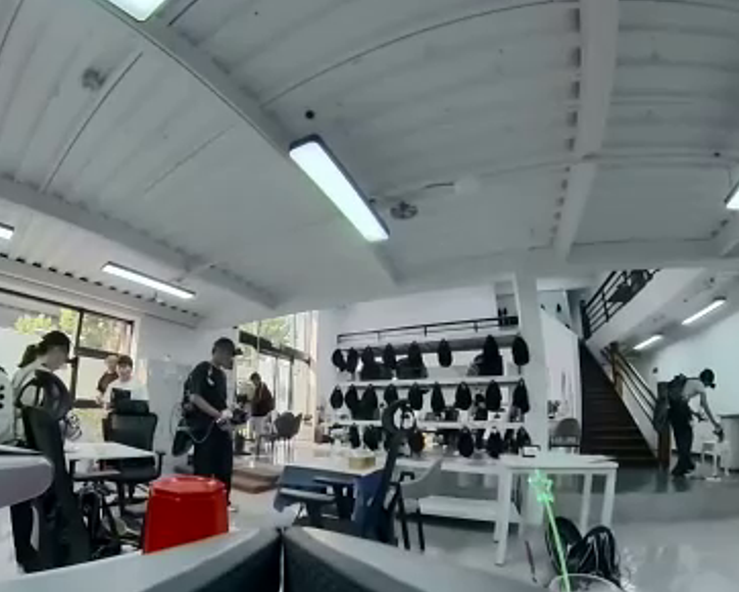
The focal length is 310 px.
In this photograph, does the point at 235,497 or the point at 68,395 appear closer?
the point at 68,395

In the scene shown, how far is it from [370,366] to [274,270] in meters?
1.719

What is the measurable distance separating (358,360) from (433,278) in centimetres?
140.4

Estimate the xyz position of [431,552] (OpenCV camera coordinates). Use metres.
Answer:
(0.610, 1.902, 1.916)

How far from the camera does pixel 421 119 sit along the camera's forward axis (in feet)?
6.799

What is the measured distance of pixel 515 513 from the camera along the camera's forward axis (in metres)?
2.388

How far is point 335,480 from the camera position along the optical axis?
1.611 metres

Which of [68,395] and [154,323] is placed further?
[154,323]

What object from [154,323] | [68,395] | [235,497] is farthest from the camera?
[154,323]

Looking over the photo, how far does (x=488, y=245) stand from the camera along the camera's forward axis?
3.608 metres

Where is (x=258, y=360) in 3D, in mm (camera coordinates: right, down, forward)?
(-1882, 1066, 4958)

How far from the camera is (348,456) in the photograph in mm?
2238

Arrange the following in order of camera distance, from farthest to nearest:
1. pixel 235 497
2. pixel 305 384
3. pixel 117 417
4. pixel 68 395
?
pixel 305 384
pixel 235 497
pixel 117 417
pixel 68 395

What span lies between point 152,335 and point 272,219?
114.42 inches

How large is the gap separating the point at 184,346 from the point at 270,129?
3963mm

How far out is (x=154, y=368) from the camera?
12.438ft

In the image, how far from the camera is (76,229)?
2.108m

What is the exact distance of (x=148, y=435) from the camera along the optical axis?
2.318 m

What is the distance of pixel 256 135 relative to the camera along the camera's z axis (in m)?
2.011

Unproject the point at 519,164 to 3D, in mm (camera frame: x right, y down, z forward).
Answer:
(1182, -1043, 2452)

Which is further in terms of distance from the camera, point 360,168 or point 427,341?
point 427,341

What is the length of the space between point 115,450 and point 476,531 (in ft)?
10.246

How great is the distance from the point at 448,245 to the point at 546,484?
3391mm
